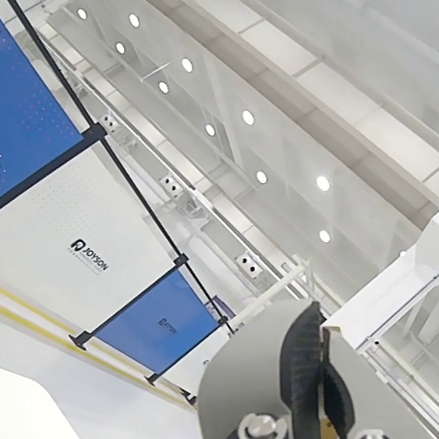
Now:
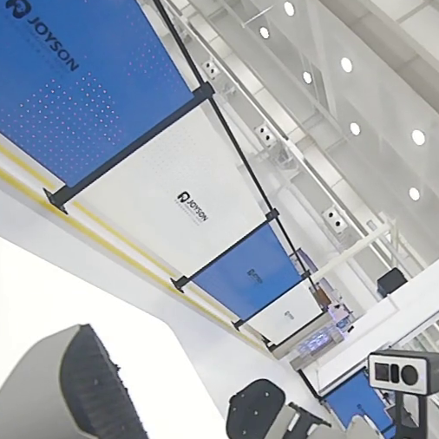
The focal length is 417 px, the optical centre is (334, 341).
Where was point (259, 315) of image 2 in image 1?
[175, 367]
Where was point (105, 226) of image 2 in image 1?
out of view
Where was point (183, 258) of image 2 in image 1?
[83, 311]
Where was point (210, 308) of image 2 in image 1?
[118, 364]
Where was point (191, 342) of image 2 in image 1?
[95, 404]
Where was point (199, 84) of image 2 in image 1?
[88, 126]
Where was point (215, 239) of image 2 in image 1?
[119, 289]
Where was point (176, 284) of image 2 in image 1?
[76, 341]
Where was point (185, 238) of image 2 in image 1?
[83, 289]
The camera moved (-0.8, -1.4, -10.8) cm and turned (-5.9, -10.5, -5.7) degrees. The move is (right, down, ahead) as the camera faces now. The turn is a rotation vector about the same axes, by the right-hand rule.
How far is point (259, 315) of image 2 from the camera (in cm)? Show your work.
Match in image 1: (175, 367)
Lens distortion: small
Corrected for the turn = (175, 367) rotated by (5.9, 10.5, 5.7) degrees = (258, 312)
Disparity in y = 312 − 315 = -3 px, too small to triangulate
Depth by eye ≈ 519.6 cm
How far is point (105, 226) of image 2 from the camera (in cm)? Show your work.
Match in image 1: out of view, so can't triangulate
Depth by eye ≈ 275.8 cm
